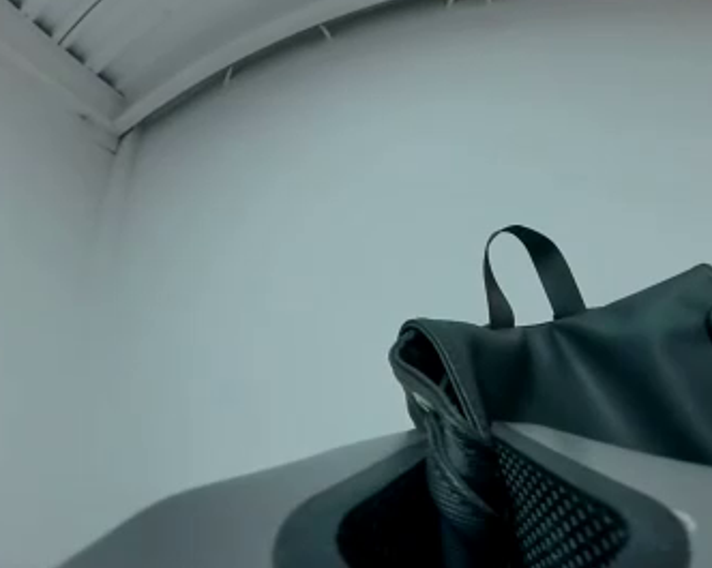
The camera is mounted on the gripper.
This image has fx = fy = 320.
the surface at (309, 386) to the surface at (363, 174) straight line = 72.8 centimeters
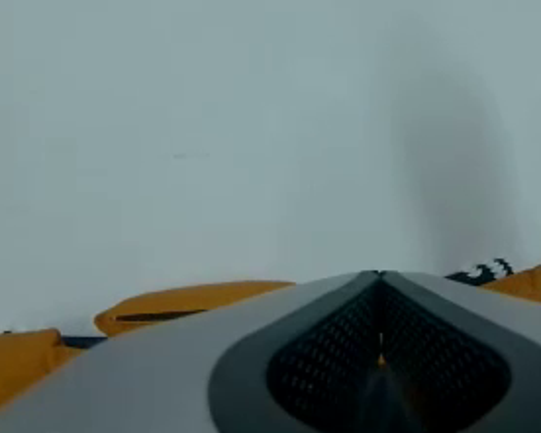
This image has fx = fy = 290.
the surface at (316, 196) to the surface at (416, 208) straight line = 23.7 centimeters
